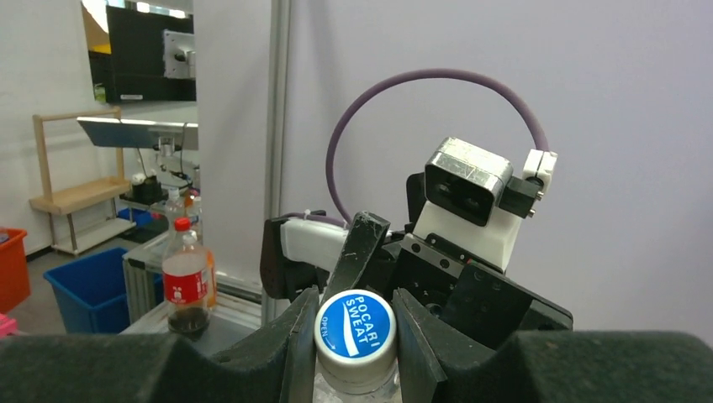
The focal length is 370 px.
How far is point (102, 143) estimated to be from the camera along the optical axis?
4.002 ft

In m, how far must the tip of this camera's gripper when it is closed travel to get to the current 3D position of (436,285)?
0.099

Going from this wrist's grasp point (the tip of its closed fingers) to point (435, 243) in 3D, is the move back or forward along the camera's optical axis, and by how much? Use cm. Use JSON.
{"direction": "forward", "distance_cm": 8.4}

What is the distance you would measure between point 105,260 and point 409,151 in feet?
5.496

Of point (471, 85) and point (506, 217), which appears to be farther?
point (471, 85)

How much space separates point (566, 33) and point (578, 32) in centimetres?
1.8

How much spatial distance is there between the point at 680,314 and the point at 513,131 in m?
0.443

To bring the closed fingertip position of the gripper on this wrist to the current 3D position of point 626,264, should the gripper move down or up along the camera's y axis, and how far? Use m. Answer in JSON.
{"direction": "down", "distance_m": 0.068}

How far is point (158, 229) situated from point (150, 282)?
180.5cm

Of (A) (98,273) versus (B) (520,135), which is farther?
(A) (98,273)

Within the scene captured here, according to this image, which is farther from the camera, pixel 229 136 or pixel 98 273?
pixel 98 273

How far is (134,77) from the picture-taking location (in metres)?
1.001

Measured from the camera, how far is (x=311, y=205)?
31.76 inches

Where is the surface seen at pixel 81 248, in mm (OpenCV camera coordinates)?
(-1934, 293, 2482)

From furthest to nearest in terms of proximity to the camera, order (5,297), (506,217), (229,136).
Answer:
(5,297) → (229,136) → (506,217)

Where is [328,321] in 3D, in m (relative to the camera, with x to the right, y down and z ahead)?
(-0.011, 0.038, 0.118)

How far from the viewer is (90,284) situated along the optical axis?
165.7 centimetres

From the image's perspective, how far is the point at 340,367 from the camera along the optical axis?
0.358 feet

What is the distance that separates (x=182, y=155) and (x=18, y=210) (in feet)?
5.815

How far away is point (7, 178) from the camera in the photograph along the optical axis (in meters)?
2.108

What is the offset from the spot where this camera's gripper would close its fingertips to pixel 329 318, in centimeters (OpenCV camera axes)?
(-0.9, 0.1, -2.7)

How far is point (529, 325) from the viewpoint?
0.185 meters

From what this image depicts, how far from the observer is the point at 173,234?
86.9cm

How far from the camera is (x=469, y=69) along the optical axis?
625 mm

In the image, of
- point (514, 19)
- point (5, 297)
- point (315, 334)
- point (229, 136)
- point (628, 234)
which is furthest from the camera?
point (5, 297)

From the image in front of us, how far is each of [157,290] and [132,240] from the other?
1.732m

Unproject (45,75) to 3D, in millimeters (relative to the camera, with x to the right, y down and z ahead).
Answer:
(-1932, -791, 2197)
